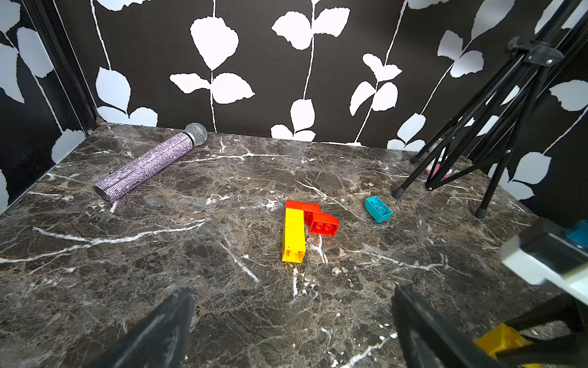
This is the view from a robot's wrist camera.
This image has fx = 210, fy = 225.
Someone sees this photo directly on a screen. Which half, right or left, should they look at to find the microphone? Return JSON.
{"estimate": "left"}
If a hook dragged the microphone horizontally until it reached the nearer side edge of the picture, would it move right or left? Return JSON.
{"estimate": "left"}
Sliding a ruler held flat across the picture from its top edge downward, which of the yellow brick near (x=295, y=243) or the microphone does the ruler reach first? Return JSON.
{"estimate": "the microphone"}
